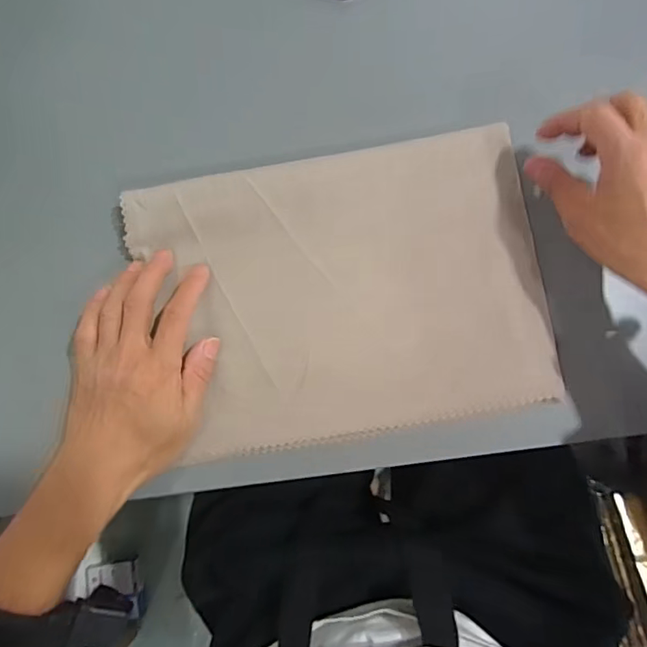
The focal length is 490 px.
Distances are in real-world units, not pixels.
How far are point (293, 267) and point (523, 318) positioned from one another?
178mm

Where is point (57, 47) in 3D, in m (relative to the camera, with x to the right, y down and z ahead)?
(-0.275, -0.287, 0.490)

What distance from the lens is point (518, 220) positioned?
38.2 centimetres

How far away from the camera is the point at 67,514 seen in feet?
1.07

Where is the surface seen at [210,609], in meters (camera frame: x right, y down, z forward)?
(-0.112, 0.282, 0.505)

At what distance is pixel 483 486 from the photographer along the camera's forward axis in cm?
44.1

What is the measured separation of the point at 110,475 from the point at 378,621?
0.25m

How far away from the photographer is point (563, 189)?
336mm

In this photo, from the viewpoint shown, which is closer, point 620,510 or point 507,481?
point 507,481

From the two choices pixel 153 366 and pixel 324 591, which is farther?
pixel 324 591

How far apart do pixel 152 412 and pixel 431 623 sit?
0.874 feet

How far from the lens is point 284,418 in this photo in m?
0.37

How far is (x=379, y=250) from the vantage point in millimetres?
385

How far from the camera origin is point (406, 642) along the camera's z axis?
39.8 centimetres

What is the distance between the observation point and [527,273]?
377 millimetres

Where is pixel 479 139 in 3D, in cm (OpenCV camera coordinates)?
(12.4, -14.8, 38.3)

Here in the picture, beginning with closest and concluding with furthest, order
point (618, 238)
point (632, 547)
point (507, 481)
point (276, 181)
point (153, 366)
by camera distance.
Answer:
point (618, 238) < point (153, 366) < point (276, 181) < point (507, 481) < point (632, 547)

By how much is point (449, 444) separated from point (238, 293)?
0.633 ft

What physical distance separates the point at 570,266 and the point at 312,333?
211 millimetres

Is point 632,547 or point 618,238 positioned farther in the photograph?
point 632,547

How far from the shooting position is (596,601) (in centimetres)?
44.3

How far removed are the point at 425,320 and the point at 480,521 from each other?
190 millimetres

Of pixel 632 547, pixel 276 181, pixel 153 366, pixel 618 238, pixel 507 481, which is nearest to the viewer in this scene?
pixel 618 238
